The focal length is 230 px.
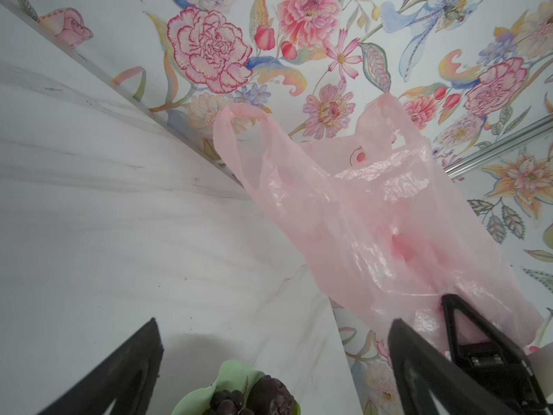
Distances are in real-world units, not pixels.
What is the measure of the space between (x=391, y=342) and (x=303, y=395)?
485 millimetres

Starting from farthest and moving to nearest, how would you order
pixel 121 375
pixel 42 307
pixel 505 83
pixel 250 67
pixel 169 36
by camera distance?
pixel 505 83 → pixel 250 67 → pixel 169 36 → pixel 42 307 → pixel 121 375

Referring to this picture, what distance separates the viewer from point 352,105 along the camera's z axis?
23.06 inches

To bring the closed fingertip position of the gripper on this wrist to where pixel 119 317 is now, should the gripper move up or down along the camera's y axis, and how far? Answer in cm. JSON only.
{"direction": "down", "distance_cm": 6.4}

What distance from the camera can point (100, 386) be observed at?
6.5 cm

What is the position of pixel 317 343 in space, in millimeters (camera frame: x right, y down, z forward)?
(107, 332, 616)

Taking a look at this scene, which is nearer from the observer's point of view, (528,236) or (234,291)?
(234,291)

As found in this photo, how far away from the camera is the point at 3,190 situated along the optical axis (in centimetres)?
21.9

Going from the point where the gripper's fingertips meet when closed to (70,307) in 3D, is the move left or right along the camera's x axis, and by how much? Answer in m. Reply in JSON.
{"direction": "left", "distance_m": 0.198}

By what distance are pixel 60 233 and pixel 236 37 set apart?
396mm

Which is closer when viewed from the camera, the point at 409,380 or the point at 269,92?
the point at 409,380

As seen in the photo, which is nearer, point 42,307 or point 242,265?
point 42,307

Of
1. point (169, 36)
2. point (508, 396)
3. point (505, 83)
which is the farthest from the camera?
point (505, 83)

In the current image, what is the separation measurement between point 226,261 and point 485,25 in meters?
0.713

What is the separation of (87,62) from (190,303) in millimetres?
419

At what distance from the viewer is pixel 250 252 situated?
0.534m

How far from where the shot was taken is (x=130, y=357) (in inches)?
3.01

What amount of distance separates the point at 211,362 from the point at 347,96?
57.7 centimetres

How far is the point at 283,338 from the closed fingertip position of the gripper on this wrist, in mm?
459

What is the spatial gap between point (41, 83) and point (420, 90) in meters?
0.741

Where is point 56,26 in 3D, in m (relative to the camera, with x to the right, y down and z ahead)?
(-0.343, -0.264, 0.355)

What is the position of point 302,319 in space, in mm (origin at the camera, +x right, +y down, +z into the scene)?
(66, 267, 603)

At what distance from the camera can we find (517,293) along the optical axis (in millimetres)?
267

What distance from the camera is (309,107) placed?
1.862 feet

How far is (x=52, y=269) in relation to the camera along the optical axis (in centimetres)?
22.5

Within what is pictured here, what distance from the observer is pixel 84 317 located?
231 millimetres

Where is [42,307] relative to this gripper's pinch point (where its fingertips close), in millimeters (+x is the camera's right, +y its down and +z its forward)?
(-208, 35, 114)
